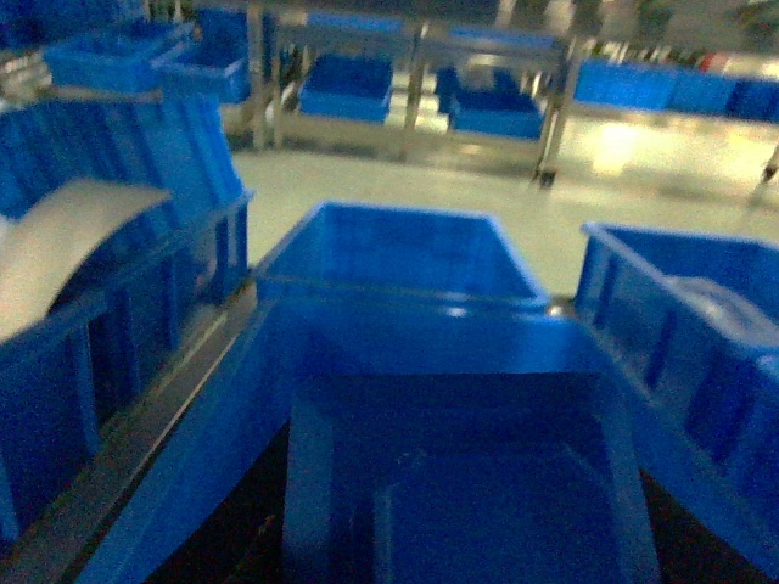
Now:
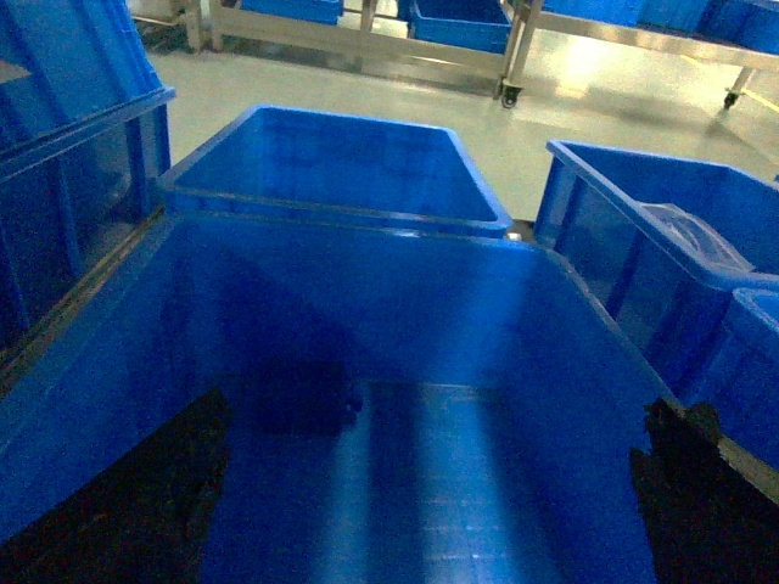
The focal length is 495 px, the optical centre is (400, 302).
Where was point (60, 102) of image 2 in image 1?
[174, 210]
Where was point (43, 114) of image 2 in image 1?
[164, 222]
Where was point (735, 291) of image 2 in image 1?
[760, 360]
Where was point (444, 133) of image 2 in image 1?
[487, 220]
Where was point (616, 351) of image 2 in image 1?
[645, 411]
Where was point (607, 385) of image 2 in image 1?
[640, 442]
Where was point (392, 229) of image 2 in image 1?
[445, 308]
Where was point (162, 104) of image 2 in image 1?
[244, 204]
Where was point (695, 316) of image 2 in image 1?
[727, 384]
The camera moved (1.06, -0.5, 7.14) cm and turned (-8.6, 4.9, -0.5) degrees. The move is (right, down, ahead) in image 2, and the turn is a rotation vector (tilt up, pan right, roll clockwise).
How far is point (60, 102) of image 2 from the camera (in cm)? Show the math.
Same point in image 1: (174, 210)
Lens distortion: small
Without the rotation = (174, 210) rotated by (8.6, -4.9, 0.5) degrees = (111, 122)
Disparity in x = 111 - 60 = 51 px
Pixels from centre = 111 - 400 = -289 px
Depth = (focal length * move right - pixels from centre * move ahead) / disparity = (495 * 1.06 - (-289) * 7.14) / 51 = (524.7 - (-2063.46)) / 51 = 2588.16 / 51 = 50.7 cm
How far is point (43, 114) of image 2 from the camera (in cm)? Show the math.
Same point in image 1: (164, 222)
Lens distortion: small
Without the rotation = (164, 222) rotated by (8.6, -4.9, 0.5) degrees = (100, 135)
Disparity in x = 100 - 43 = 57 px
Pixels from centre = 100 - 400 = -300 px
Depth = (focal length * move right - pixels from centre * move ahead) / disparity = (495 * 1.06 - (-300) * 7.14) / 57 = (524.7 - (-2142)) / 57 = 2666.7 / 57 = 46.8 cm
